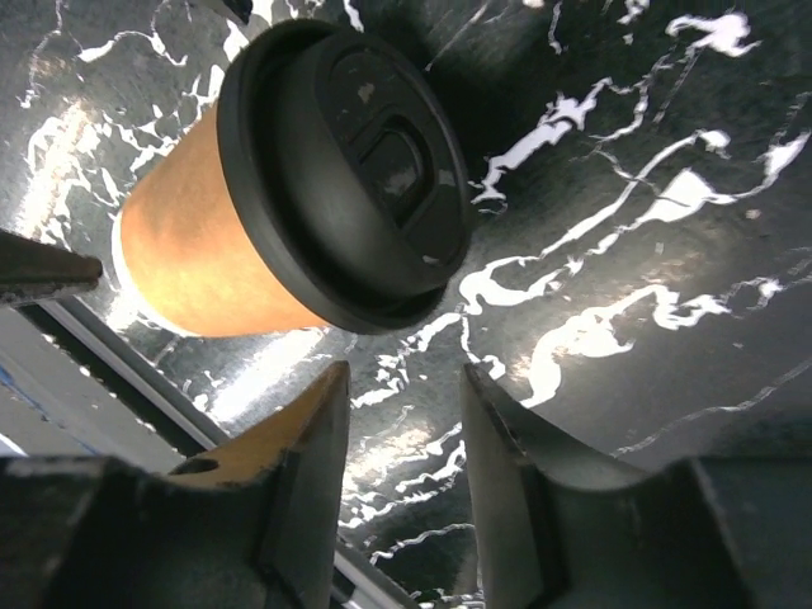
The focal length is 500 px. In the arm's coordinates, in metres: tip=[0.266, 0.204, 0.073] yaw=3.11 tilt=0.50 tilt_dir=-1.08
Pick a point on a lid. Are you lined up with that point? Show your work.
Lid: pixel (349, 165)
Where the gripper would land: (447, 292)
Offset right in the picture ≈ -0.006 m
Offset up in the picture ≈ 0.064 m
Picture right, in the arm's axes = (cos(yaw), sin(yaw)) = (cos(3.11), sin(3.11)) = (-1.000, 0.032)
Picture up, in the arm's axes = (-sin(yaw), cos(yaw)) = (-0.032, -1.000)
Move = offset right × picture right + offset up × picture up = -0.006 × (-1.000, 0.032) + 0.064 × (-0.032, -1.000) = (0.004, -0.064) m
Goal = tip + move = (0.266, 0.204) + (0.004, -0.064) = (0.270, 0.140) m
Distance to move = √(0.004² + (-0.064)²) = 0.064 m
Lined up (within 0.02 m)? 0.064 ≥ 0.02, so no
